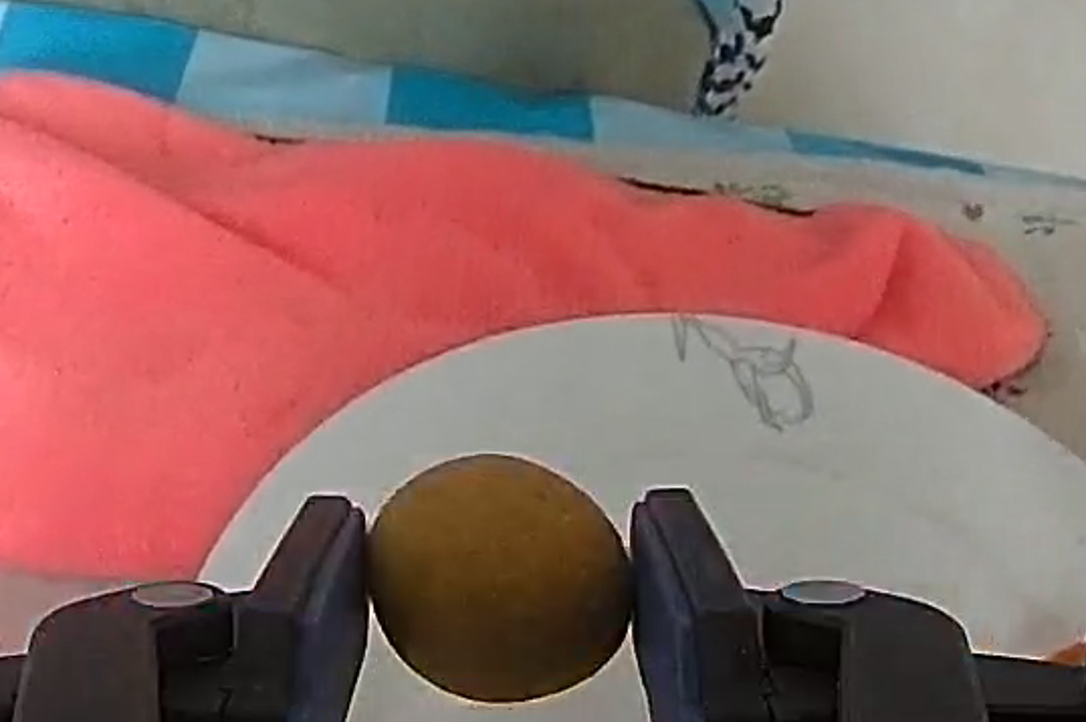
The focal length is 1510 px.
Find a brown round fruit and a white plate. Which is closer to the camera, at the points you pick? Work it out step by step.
Brown round fruit: pixel (503, 581), depth ~ 13.5 cm
White plate: pixel (828, 452), depth ~ 30.1 cm
Comparison: 13.5 < 30.1
Closer: brown round fruit
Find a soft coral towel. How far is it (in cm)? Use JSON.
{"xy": [77, 307], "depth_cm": 28.4}
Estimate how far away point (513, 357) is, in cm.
30.1
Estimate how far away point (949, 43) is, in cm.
109.4
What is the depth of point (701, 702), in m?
0.101
